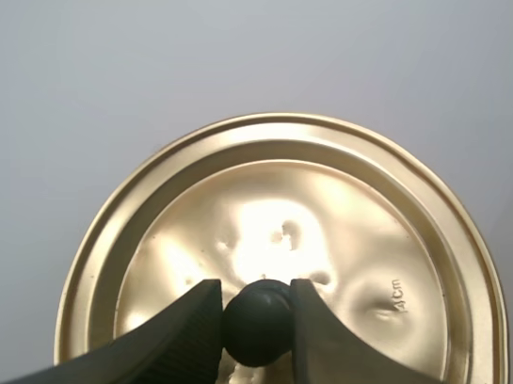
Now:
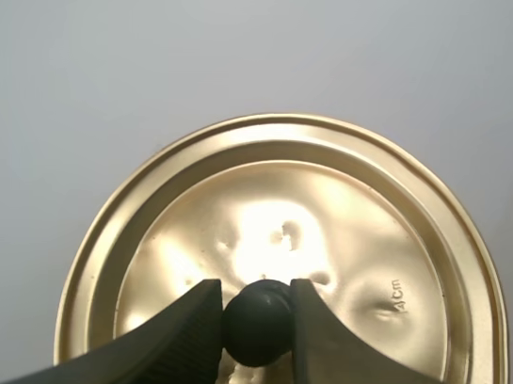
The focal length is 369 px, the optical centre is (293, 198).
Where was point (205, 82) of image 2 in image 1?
[204, 82]
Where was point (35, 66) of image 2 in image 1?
[35, 66]
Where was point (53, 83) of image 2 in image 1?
[52, 83]
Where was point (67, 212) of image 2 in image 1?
[67, 212]
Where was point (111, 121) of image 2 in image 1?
[111, 121]
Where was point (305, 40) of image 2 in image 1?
[304, 39]
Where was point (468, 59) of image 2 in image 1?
[466, 59]
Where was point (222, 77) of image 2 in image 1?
[221, 77]
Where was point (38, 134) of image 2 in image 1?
[38, 134]
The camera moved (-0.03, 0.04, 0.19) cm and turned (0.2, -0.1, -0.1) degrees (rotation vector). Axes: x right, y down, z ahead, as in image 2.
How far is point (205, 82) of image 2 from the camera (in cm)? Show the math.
In image 1: (204, 82)
Lens distortion: small
Without the rotation = (204, 82) rotated by (-0.2, 0.1, 0.1) degrees = (205, 83)
Parallax in y = 83 - 82 = 1 px, too small to triangulate
Depth ~ 40.2 cm
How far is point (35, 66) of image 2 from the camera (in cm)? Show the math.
In image 1: (35, 66)
Lens distortion: small
Without the rotation = (35, 66) rotated by (-0.2, 0.1, 0.1) degrees = (37, 67)
Parallax in x = 37 - 35 = 2 px, too small to triangulate
Depth ~ 37.8 cm
